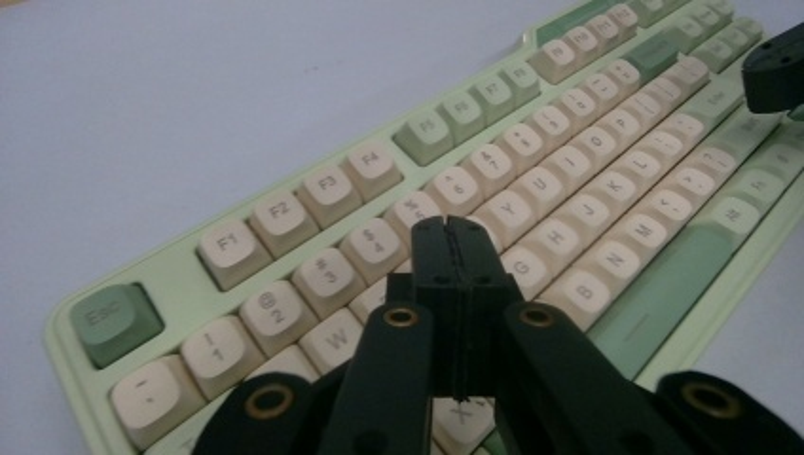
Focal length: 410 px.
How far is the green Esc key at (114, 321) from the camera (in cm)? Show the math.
True span ~ 1.9 cm
Edge pixels: (98, 292), (131, 350)
Span in the image = sqrt((131 - 98)**2 + (350 - 292)**2) = 67 px
Distance from the camera = focal length * true span / span in the image = 410 * 1.9 / 67 = 11.6 cm
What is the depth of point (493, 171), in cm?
15.8
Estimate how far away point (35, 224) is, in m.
0.17
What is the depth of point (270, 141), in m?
0.21
